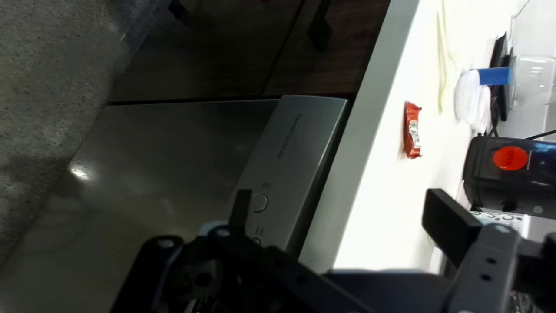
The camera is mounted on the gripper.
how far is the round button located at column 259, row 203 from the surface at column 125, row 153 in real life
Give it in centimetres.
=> 44.0 cm.
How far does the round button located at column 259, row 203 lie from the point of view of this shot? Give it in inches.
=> 13.3 in.
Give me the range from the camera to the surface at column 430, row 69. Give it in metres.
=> 0.415 m.
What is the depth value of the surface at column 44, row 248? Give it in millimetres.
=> 704 mm.
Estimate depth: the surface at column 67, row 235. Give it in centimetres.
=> 66.4 cm.
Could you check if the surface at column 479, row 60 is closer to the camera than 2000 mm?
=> Yes.
